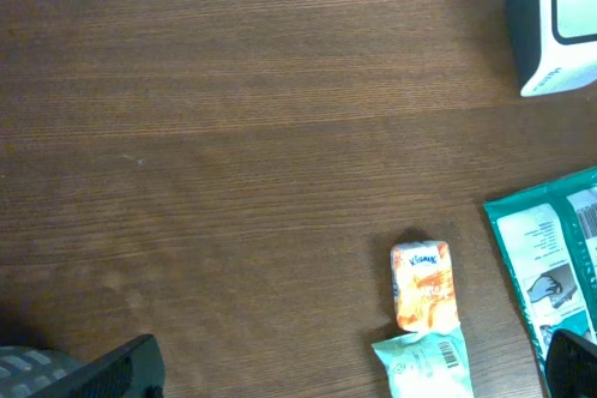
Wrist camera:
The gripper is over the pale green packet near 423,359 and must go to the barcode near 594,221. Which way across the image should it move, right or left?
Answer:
right
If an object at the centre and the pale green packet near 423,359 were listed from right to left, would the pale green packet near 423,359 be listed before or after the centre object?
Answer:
before
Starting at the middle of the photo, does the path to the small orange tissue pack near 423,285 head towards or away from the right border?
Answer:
towards
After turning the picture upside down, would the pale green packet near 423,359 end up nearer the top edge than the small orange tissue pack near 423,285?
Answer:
yes
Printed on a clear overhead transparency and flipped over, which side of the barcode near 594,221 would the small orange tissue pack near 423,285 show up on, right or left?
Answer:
right
